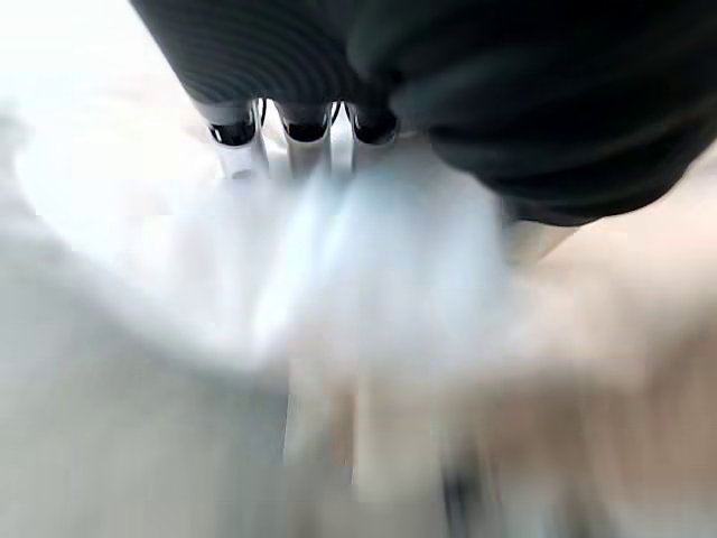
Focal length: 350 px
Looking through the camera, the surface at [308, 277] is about 14.1 centimetres away.
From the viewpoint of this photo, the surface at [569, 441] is 12.4 centimetres away.
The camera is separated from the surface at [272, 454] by 12.9 centimetres.
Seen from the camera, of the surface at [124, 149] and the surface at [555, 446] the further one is the surface at [124, 149].
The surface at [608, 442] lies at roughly 12.3 centimetres from the camera.
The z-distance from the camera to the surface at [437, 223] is 14.3 centimetres.
